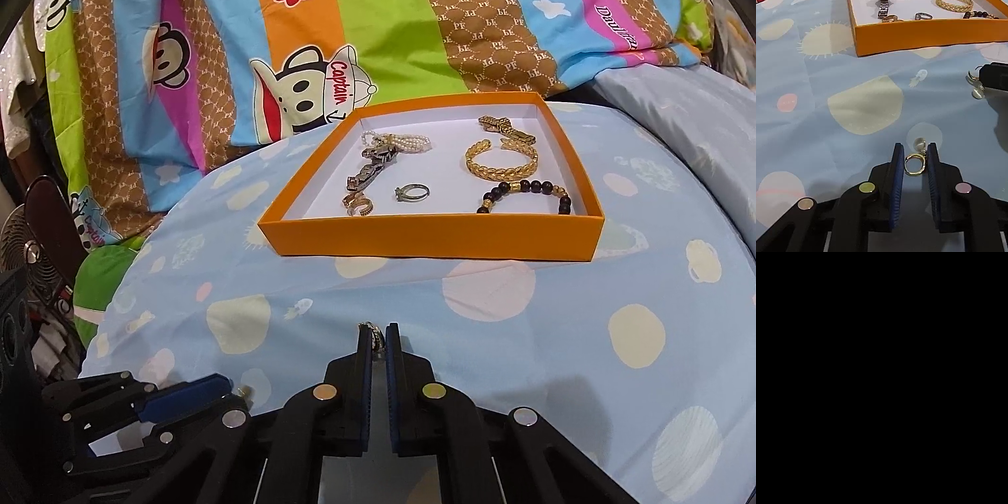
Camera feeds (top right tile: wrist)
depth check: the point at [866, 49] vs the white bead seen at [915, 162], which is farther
The point at [866, 49]
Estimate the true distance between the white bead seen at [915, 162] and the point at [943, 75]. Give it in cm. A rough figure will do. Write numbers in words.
Eight centimetres
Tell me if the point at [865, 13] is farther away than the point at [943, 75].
Yes
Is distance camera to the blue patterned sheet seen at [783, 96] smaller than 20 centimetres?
Yes
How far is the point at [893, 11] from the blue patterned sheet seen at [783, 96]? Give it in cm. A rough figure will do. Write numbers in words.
Seventeen centimetres
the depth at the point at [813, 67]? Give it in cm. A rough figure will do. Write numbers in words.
Seventeen centimetres
